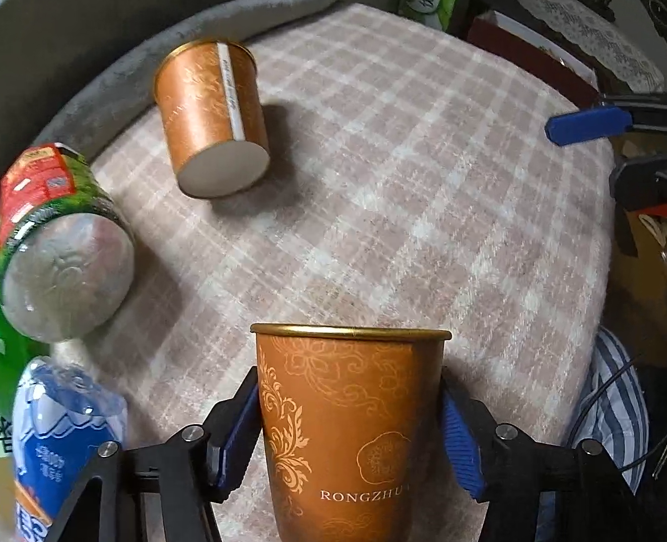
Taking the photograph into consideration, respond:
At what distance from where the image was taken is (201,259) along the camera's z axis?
161 millimetres

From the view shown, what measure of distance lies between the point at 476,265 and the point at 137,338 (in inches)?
7.57

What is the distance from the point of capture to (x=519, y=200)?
177 millimetres

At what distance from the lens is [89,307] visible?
12.3cm

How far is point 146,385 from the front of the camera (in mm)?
135

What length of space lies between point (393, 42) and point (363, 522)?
360 millimetres

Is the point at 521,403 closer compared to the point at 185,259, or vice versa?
the point at 521,403

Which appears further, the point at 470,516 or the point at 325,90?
the point at 325,90

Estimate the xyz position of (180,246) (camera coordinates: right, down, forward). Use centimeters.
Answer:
(-8.9, -1.5, 16.4)

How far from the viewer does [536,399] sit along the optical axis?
0.132 m

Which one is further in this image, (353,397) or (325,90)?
(325,90)

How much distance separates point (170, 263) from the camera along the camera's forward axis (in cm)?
16.0

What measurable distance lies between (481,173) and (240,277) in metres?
0.165

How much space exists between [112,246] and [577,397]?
0.878 ft

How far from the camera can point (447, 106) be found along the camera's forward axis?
8.24 inches

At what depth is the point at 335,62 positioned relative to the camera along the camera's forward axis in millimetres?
229

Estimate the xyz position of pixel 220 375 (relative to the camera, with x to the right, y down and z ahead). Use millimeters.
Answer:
(-56, 50, 138)

